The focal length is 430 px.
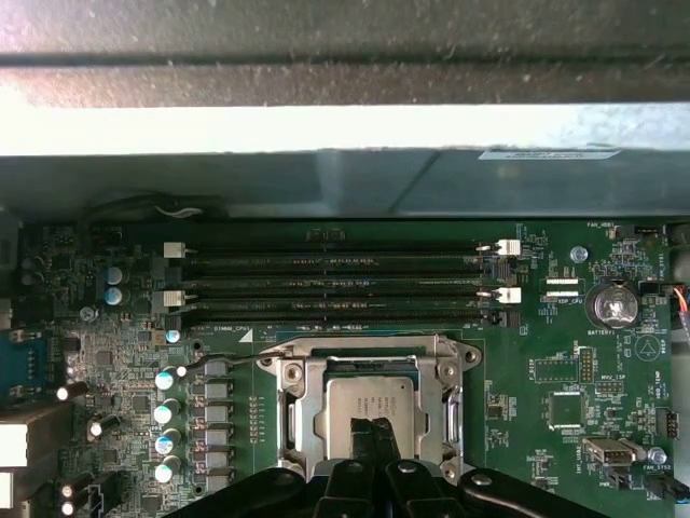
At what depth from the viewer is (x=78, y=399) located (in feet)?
0.638

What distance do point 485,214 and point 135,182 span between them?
0.471 ft

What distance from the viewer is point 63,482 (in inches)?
7.57

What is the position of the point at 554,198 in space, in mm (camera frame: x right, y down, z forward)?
(76, -24, 153)

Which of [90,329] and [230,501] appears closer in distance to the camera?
[230,501]

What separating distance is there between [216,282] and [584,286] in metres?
0.171

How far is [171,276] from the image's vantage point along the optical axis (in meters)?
0.177

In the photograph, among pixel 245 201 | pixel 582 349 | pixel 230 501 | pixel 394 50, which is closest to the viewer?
pixel 394 50

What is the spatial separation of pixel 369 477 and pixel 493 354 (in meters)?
0.115

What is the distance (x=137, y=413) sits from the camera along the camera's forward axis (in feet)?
0.639

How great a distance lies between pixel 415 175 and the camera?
0.382 feet

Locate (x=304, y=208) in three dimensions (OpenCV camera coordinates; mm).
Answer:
(-18, -24, 188)

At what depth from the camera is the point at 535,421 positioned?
0.197 m

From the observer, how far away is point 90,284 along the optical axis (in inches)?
7.70

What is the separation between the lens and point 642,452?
187 mm

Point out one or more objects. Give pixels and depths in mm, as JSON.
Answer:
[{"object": "coin battery", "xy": [613, 305], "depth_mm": 193}, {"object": "cpu cover", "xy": [299, 414], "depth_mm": 188}]

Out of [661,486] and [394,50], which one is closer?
[394,50]

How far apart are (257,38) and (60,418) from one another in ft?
0.667
